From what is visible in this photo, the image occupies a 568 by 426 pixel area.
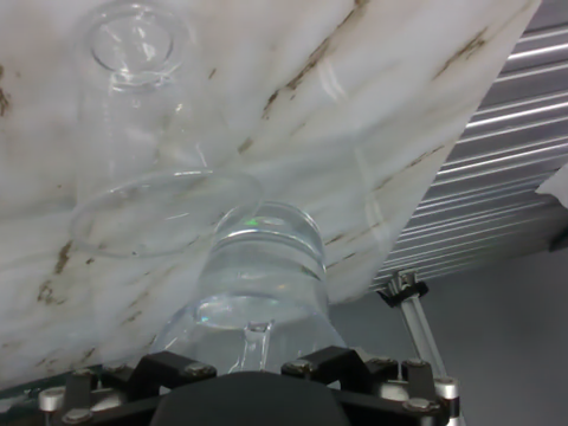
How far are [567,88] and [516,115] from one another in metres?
0.038

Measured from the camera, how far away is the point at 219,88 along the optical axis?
0.947ft

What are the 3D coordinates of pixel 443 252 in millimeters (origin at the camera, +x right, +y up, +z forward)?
(225, -56, 769)

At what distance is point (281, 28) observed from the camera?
260 mm

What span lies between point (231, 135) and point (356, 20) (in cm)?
10.6

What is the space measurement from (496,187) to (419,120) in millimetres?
224

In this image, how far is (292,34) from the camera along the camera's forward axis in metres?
0.266

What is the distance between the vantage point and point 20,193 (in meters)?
0.329

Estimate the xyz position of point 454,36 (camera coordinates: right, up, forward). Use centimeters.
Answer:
(9.6, 9.9, 30.5)

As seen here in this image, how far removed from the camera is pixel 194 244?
487 millimetres

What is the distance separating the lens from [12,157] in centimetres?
29.4

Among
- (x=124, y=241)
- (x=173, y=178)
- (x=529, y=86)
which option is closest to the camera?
(x=173, y=178)

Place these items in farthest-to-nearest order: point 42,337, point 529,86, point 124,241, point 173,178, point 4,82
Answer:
point 42,337
point 124,241
point 529,86
point 173,178
point 4,82

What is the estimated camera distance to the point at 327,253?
62.4 centimetres

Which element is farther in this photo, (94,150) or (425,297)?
(425,297)

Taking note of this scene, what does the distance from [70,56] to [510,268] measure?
2.807 ft

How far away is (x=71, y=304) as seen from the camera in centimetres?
55.0

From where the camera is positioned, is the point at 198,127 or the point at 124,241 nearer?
the point at 198,127

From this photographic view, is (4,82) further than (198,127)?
No

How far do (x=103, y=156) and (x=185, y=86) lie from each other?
7.6 centimetres

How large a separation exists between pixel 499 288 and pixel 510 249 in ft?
0.309

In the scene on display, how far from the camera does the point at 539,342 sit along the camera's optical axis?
897mm

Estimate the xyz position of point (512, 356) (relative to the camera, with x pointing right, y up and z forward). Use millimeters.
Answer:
(368, -231, 886)
